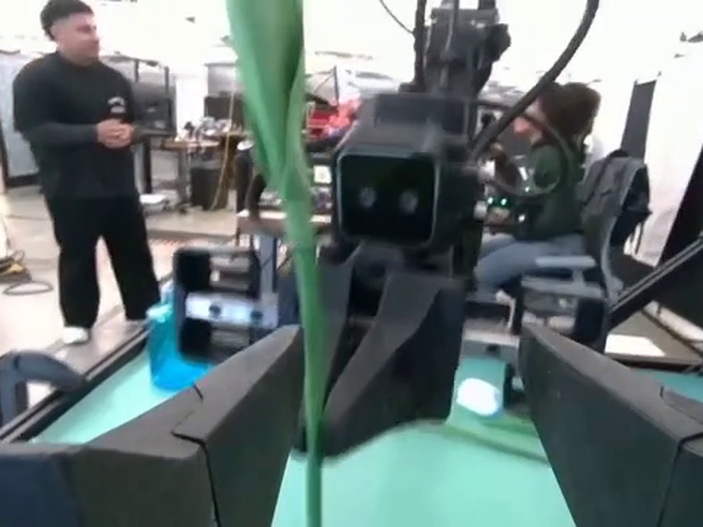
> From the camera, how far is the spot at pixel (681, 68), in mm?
about 3089 mm
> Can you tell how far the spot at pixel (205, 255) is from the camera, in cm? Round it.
about 21 cm
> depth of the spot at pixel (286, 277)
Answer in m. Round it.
about 0.19 m
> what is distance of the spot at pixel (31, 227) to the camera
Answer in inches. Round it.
about 176 in
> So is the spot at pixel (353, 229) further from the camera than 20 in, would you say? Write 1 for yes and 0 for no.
0
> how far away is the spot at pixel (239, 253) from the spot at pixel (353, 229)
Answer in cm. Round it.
about 5 cm
